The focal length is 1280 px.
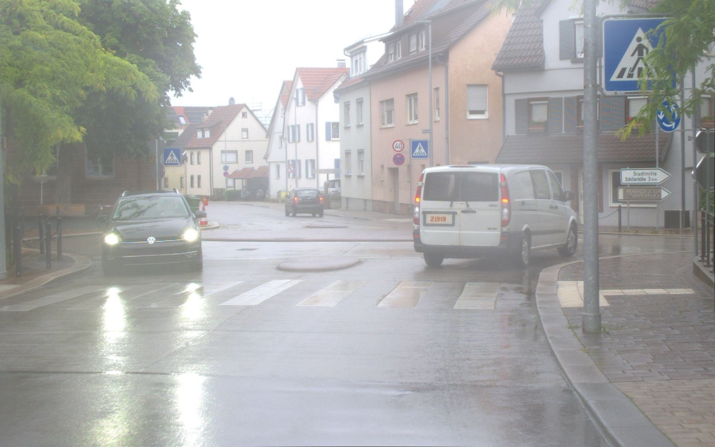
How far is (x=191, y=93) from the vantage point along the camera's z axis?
4712 cm

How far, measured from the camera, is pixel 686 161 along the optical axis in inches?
1630

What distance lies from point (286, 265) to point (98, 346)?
1083cm

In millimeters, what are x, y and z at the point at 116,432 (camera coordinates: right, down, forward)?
(-1516, 1345, 8098)

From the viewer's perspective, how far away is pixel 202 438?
7851 mm

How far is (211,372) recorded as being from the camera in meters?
10.7

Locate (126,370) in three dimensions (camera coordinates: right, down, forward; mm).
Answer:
(-1932, 1264, 10757)

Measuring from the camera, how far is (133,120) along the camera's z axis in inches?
1716

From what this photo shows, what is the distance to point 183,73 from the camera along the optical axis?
1890 inches

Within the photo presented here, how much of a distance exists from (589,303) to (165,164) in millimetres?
35840

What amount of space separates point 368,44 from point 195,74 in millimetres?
27230

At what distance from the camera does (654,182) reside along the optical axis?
1593 inches

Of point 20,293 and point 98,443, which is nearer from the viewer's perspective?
point 98,443

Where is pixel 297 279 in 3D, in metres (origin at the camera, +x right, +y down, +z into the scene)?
(-0.91, 0.96, 20.28)

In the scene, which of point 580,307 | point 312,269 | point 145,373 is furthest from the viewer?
point 312,269

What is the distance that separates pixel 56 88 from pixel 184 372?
13612mm

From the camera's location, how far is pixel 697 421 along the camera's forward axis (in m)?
8.27

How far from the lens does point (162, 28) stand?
4368cm

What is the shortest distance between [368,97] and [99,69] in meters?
45.5

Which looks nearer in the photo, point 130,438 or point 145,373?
point 130,438

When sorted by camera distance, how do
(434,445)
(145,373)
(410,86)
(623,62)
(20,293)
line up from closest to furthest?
(434,445) < (145,373) < (623,62) < (20,293) < (410,86)

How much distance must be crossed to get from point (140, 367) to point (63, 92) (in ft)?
44.3
